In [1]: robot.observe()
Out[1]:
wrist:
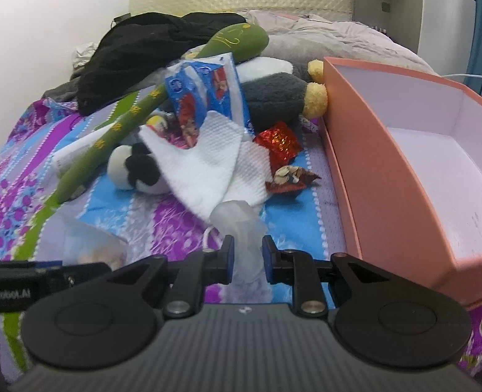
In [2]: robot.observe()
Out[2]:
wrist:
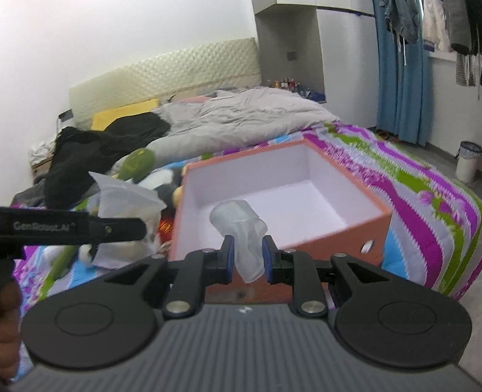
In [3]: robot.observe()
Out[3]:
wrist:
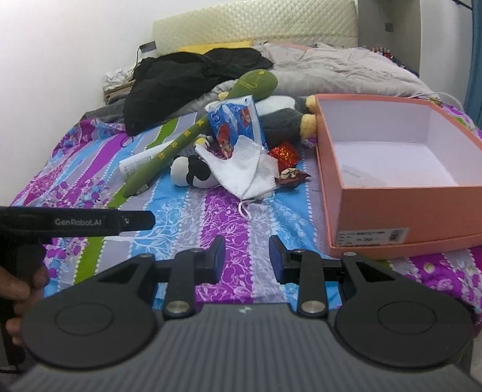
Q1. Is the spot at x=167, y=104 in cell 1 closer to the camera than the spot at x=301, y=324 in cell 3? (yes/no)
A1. no

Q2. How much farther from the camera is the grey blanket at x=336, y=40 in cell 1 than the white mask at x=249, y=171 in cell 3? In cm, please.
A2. 10.7 centimeters

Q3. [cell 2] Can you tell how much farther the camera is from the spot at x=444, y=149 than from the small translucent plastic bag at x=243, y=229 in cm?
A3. 137.8 centimeters

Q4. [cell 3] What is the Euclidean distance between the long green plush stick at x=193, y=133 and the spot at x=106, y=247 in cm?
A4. 29.7 centimeters

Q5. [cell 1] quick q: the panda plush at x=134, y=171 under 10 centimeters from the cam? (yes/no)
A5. no

